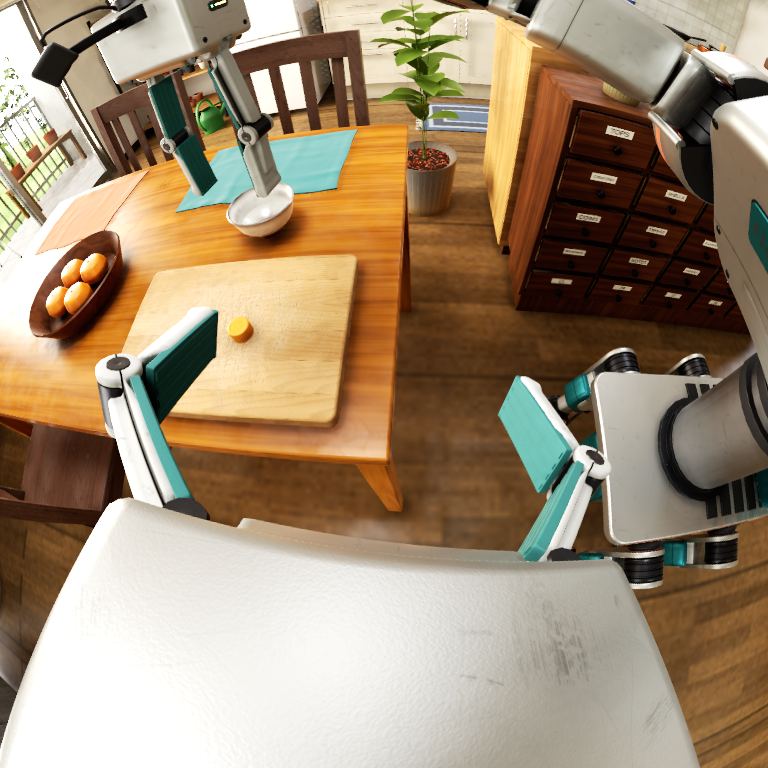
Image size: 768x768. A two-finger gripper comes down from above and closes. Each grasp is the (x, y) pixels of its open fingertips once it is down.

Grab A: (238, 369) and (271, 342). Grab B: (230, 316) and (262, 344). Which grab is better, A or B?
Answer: B

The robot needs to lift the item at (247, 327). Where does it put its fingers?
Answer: [[226, 344], [258, 320]]

